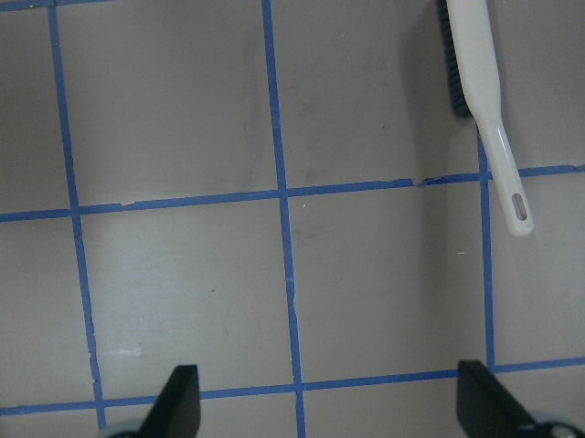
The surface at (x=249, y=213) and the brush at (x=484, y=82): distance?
12 inches.
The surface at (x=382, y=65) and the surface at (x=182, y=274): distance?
13 inches.
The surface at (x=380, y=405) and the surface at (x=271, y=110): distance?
15 inches.
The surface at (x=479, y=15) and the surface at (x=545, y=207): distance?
9 inches.
